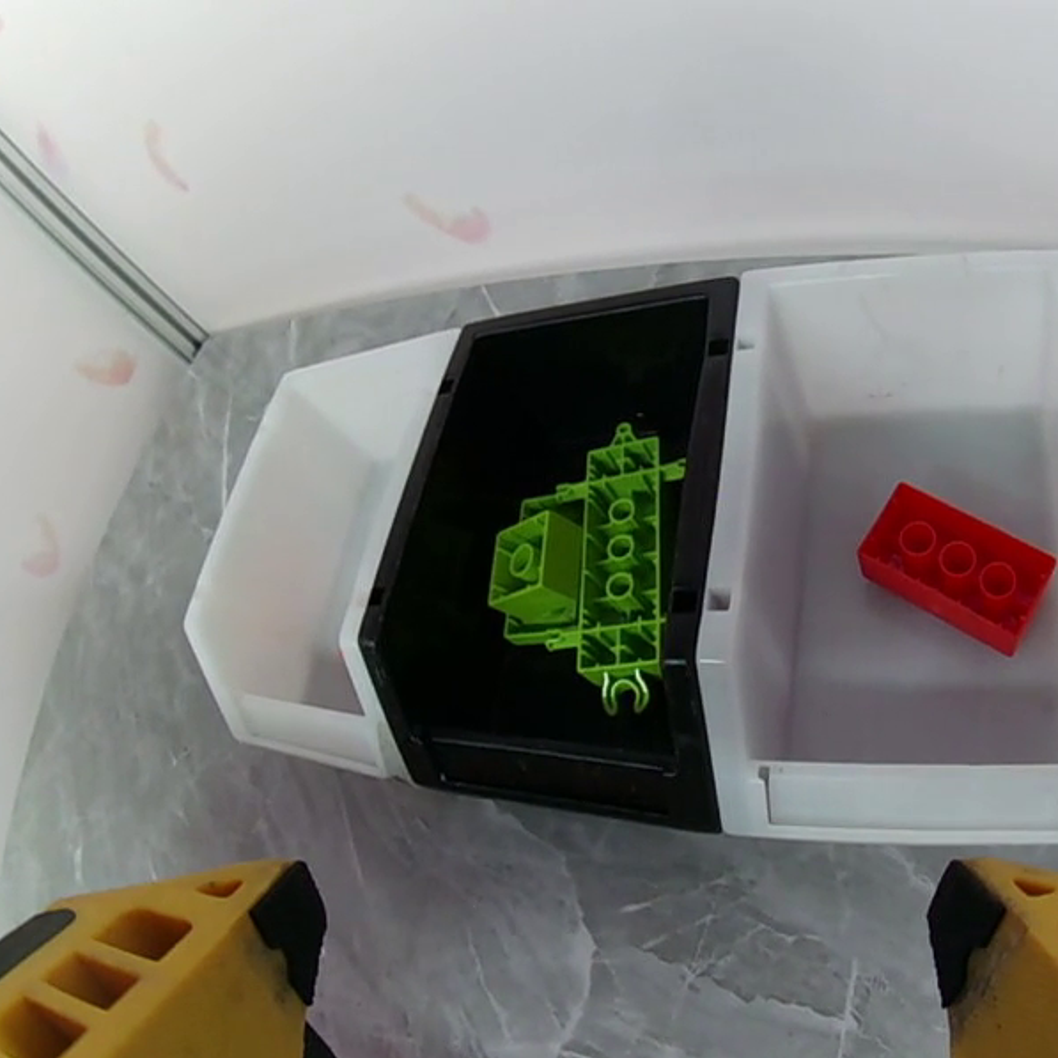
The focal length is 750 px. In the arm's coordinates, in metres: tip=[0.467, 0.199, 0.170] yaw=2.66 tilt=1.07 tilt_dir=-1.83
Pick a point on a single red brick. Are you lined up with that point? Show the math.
Single red brick: at (957, 567)
Spot straight below the gripper: (807, 926)
Error right in the picture ≈ 0.066 m
Error up in the picture ≈ 0.109 m
Picture right, in the arm's axes = (cos(yaw), sin(yaw)) = (cos(2.66), sin(2.66)) = (-0.886, 0.463)
Picture up, in the arm's axes = (-sin(yaw), cos(yaw)) = (-0.463, -0.886)
Move = error right × picture right + error up × picture up = 0.066 × (-0.886, 0.463) + 0.109 × (-0.463, -0.886) = (-0.109, -0.066) m
New position = tip + move = (0.467, 0.199) + (-0.109, -0.066) = (0.358, 0.133) m
Length of the move = √((-0.109)² + (-0.066)²) = 0.127 m
Lined up (within 0.02 m)? 0.127 ≥ 0.02, so no
